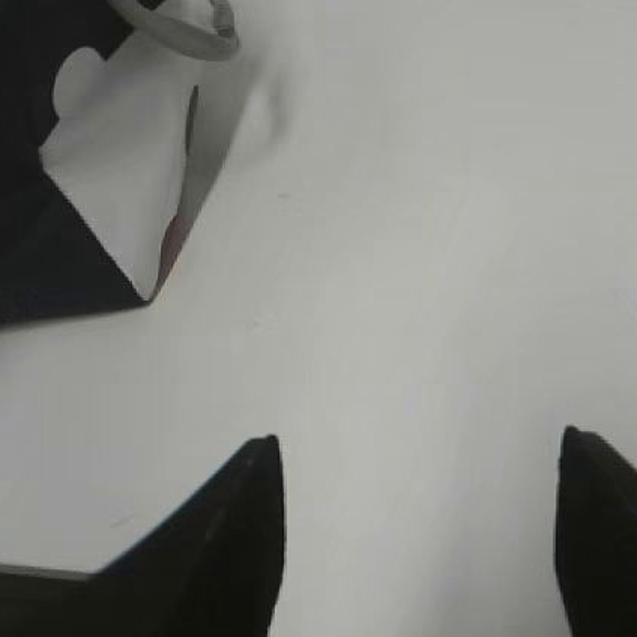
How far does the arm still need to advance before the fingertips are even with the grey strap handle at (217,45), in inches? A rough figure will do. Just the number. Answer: 13
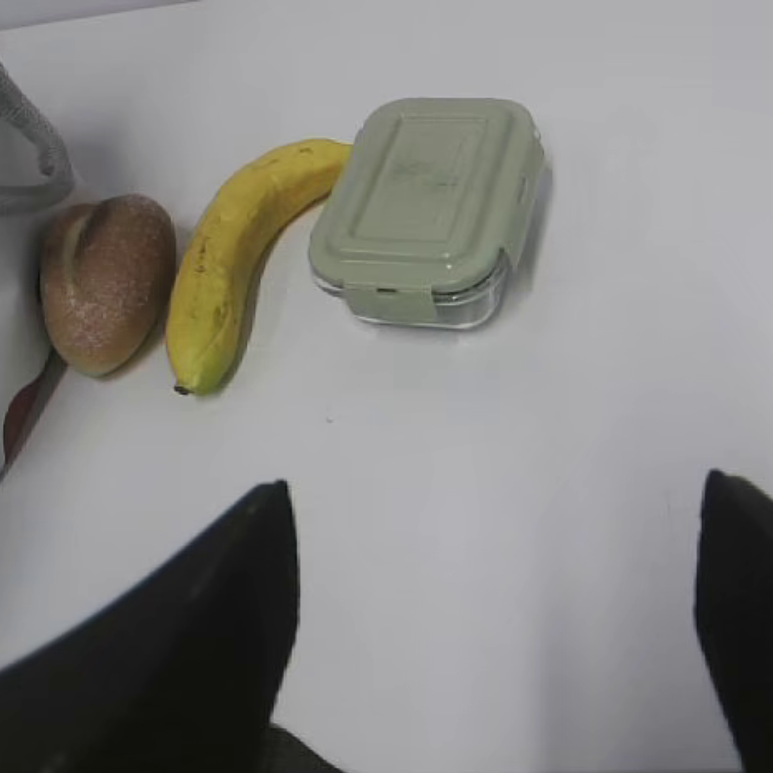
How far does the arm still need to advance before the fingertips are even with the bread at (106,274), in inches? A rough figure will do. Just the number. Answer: 13
